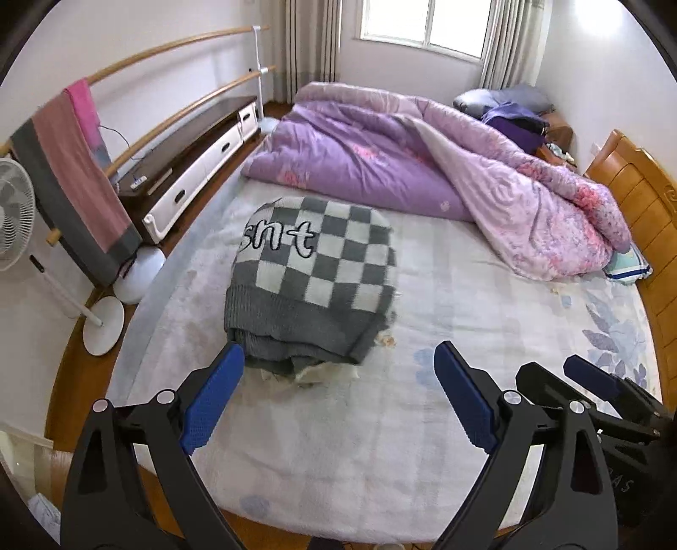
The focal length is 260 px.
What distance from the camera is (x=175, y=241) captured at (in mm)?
1362

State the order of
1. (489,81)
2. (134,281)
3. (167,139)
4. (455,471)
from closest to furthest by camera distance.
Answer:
(455,471), (134,281), (167,139), (489,81)

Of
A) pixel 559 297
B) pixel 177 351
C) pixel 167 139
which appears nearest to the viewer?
pixel 177 351

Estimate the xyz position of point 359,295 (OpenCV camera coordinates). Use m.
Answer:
(0.029, 0.037, 0.422)

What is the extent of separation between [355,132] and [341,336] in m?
0.853

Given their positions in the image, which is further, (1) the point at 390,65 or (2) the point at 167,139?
(1) the point at 390,65

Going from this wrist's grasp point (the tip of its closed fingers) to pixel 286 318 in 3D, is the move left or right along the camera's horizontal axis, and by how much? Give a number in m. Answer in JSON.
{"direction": "left", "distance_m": 0.084}

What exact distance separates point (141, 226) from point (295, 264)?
47.78 inches

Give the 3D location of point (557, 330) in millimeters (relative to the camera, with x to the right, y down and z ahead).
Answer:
(651, 172, 568)

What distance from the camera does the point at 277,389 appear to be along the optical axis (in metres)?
0.480

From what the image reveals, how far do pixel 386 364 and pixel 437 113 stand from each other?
119.4 centimetres

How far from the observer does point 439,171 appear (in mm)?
813

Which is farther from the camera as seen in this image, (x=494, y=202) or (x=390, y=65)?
(x=390, y=65)

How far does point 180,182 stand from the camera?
4.218ft

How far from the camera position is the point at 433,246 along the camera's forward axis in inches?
28.71

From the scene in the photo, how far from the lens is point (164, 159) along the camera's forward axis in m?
1.179

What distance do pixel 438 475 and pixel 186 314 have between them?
66.1cm

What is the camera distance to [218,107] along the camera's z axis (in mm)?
1703

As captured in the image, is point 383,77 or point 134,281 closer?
point 134,281

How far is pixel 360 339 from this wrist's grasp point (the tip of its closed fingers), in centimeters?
26.3

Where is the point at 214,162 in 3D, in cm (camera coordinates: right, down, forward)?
(-90.4, -79.5, 158.6)

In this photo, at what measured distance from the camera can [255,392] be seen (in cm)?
47.1

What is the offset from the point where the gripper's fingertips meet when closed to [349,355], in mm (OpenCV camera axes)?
(13, 87, 242)

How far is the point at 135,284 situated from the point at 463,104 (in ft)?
9.426

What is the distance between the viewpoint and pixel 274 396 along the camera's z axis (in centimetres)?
47.1

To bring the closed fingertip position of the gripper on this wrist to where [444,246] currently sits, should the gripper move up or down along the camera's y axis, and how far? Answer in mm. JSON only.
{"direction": "up", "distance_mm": 114}

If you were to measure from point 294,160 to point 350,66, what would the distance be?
2.442 meters
